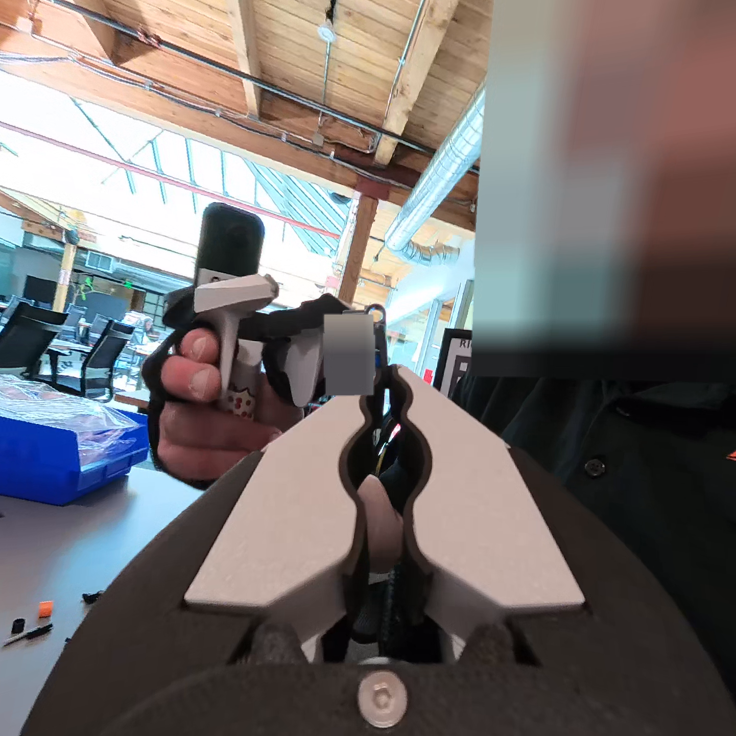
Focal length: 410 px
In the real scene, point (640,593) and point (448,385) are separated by 103.7 cm, point to point.
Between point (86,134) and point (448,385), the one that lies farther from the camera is point (86,134).
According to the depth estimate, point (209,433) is 25.7 cm from the camera.
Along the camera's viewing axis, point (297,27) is 341.1 cm out.
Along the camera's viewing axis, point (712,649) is 18.5 cm out.
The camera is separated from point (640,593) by 5.9 cm.
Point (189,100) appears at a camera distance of 422.5 cm.
